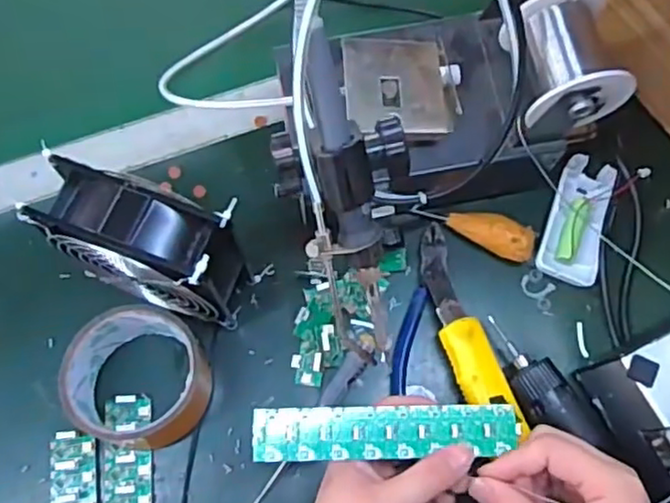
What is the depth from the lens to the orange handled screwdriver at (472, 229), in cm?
48.8
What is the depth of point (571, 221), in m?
0.48
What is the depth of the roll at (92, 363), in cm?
44.0
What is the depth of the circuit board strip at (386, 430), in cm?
39.2
